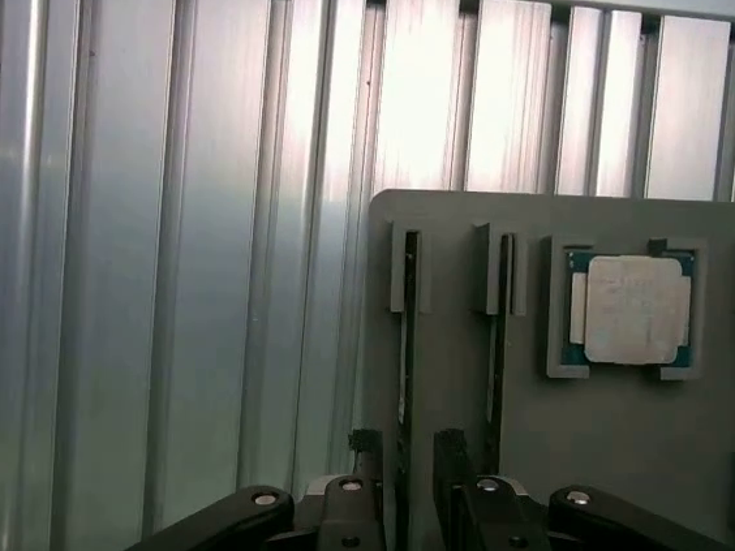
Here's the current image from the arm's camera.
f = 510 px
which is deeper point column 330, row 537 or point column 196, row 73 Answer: point column 196, row 73
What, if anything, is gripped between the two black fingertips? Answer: Nothing; the gripper is open.
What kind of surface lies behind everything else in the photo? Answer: It is a shiny silver surface with long parallel grooves.
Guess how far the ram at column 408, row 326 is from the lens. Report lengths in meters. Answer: roughly 0.204 m
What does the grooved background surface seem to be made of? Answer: It seems to be made of metal, probably aluminium.
